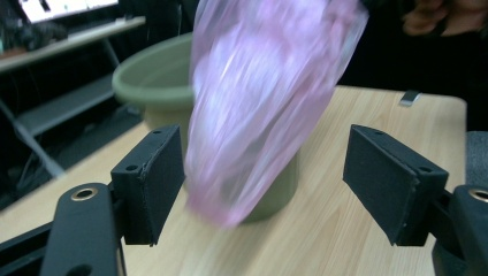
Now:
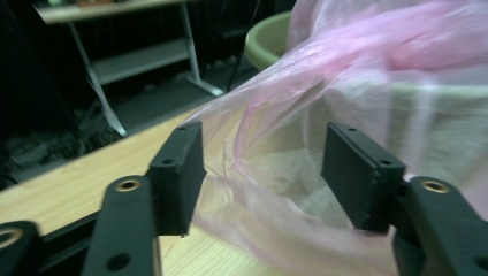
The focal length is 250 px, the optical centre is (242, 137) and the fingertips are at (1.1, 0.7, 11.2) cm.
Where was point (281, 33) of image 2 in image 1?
[157, 65]
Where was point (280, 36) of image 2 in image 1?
[152, 68]
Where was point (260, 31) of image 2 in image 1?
[128, 70]
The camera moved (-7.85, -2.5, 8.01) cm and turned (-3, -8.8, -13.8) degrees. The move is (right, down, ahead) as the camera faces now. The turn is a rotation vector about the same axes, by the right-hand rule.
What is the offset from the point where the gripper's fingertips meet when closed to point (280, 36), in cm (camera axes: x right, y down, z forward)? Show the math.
Match in image 1: (152, 68)
Lens distortion: small
Without the rotation = (152, 68) rotated by (3, 8.8, 13.8) degrees = (212, 42)
Shift in x = 212 - 280 = -68 px
Pixels from centre = 212 - 242 = -30 px
Depth = (focal length × move right - pixels from centre × move ahead) / shift = (250 × (-7.85) - (-30) × 8.01) / (-68) = (-1962.5 - (-240.3)) / (-68) = -1722.2 / (-68) = 25.3 cm
Right of the camera = (x - centre x) × depth / focal length = (280 - 242) × 25.3 / 250 = 3.8 cm
Down from the camera = (y - centre y) × depth / focal length = (36 - 137) × 25.3 / 250 = -10.2 cm
From the fingertips = (right, down, depth) - fingertips = (3.8, -10.2, 25.3) - (1.1, 0.7, 11.2) = (2.7, -10.9, 14.1) cm
Would the fingertips close on that exact spot? no
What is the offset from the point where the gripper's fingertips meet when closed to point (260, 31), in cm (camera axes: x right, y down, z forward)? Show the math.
Match in image 1: (128, 70)
Lens distortion: small
Without the rotation = (128, 70) rotated by (3, 8.8, 13.8) degrees = (189, 40)
Shift in x = 189 - 260 = -71 px
Pixels from centre = 189 - 242 = -53 px
Depth = (focal length × move right - pixels from centre × move ahead) / shift = (250 × (-7.85) - (-53) × 8.01) / (-71) = (-1962.5 - (-424.53)) / (-71) = -1537.97 / (-71) = 21.7 cm
Right of the camera = (x - centre x) × depth / focal length = (260 - 242) × 21.7 / 250 = 1.6 cm
Down from the camera = (y - centre y) × depth / focal length = (31 - 137) × 21.7 / 250 = -9.2 cm
From the fingertips = (right, down, depth) - fingertips = (1.6, -9.2, 21.7) - (1.1, 0.7, 11.2) = (0.5, -9.9, 10.5) cm
Would the fingertips close on that exact spot? no
